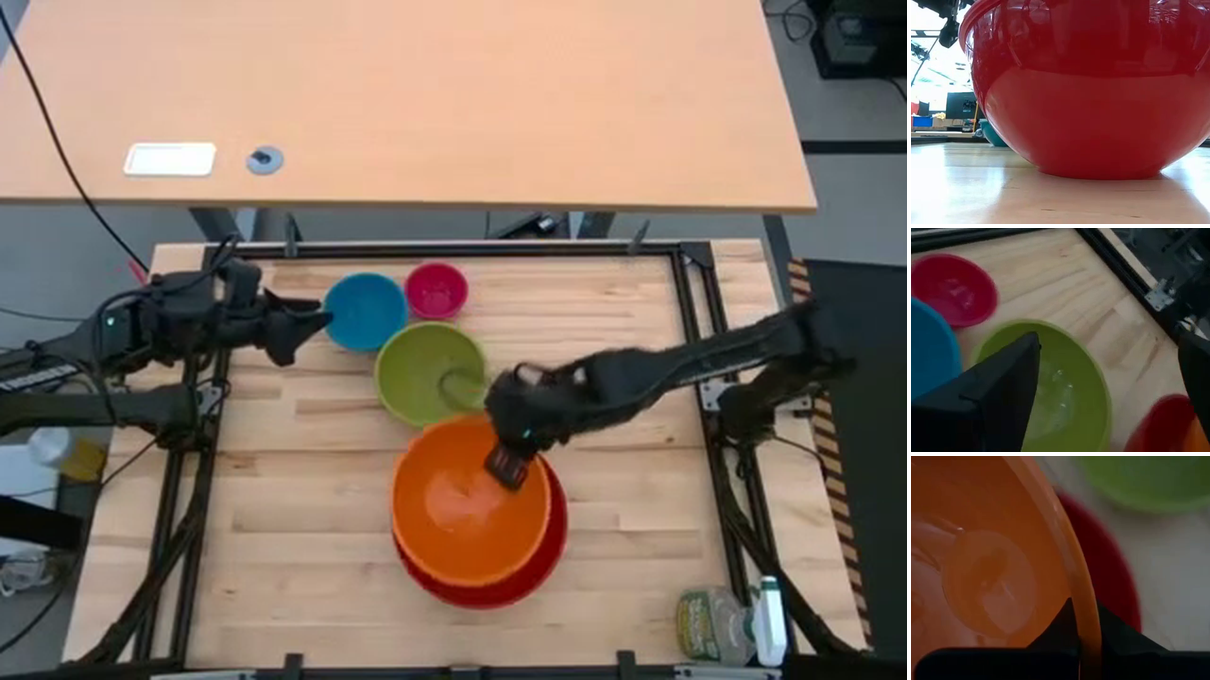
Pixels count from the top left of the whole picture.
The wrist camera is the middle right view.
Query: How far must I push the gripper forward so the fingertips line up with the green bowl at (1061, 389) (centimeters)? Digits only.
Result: 25.0
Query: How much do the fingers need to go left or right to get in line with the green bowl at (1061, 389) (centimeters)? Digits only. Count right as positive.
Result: -5.1
